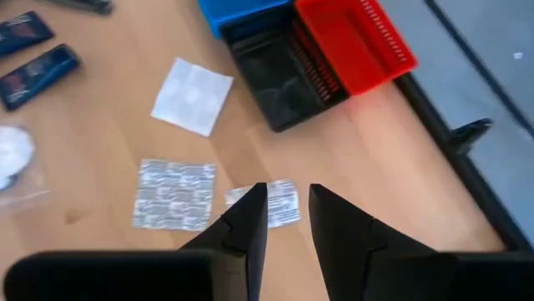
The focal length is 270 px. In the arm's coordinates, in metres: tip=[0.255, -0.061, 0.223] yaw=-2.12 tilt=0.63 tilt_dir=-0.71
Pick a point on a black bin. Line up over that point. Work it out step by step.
Black bin: at (279, 79)
Where the gripper would land: (251, 214)
Gap right in the image ≈ 0.037 m
Gap up in the image ≈ 0.186 m
Image right, in the arm's axes = (cos(yaw), sin(yaw)) = (cos(-2.12), sin(-2.12)) = (-0.522, -0.853)
Image up, in the arm's axes = (-sin(yaw), cos(yaw)) = (0.853, -0.522)
Move = gap right × image right + gap up × image up = 0.037 × (-0.522, -0.853) + 0.186 × (0.853, -0.522) = (0.139, -0.129) m
Target = tip + move = (0.255, -0.061) + (0.139, -0.129) = (0.394, -0.190) m
Length of the move = √(0.139² + (-0.129)²) = 0.190 m
Lined up before moving (within 0.02 m)? 0.190 ≥ 0.02, so no
